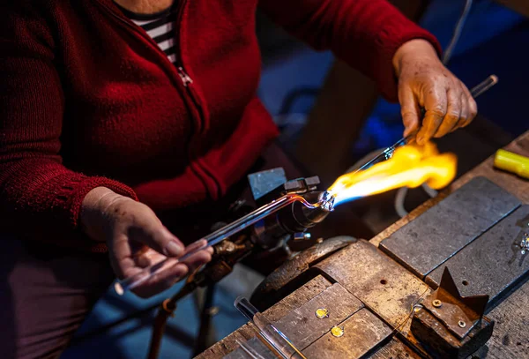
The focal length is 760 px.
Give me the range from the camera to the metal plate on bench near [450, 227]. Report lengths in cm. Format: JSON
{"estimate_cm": 104.8}

